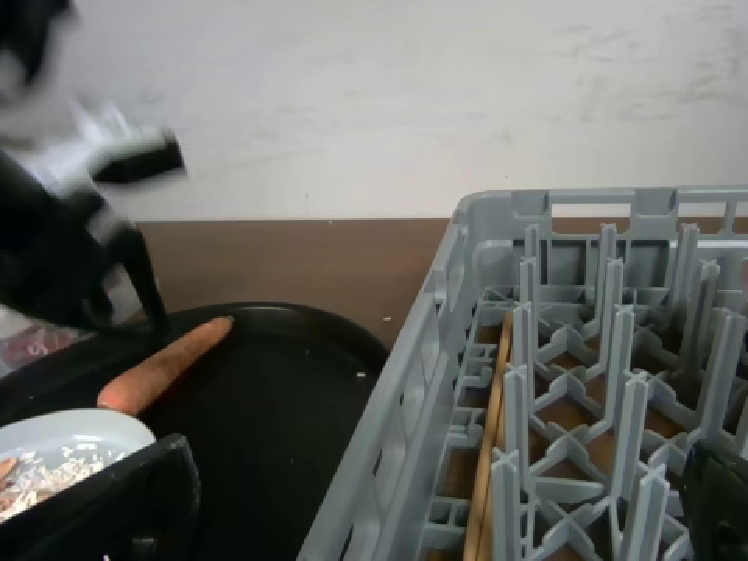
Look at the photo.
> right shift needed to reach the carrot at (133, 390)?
No
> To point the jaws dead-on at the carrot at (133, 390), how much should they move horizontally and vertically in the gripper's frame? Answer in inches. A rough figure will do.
Left 8 inches; down 6 inches
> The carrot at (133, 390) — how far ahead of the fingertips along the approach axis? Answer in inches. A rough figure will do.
9 inches
